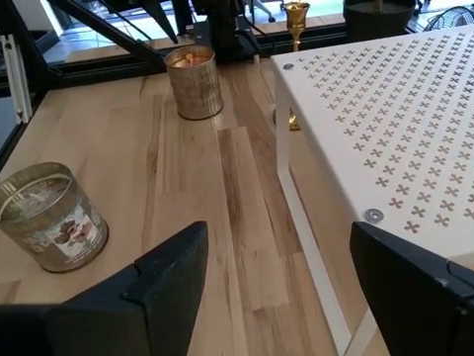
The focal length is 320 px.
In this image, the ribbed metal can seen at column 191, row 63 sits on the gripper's left.
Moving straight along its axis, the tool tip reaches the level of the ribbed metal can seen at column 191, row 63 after 428 mm.
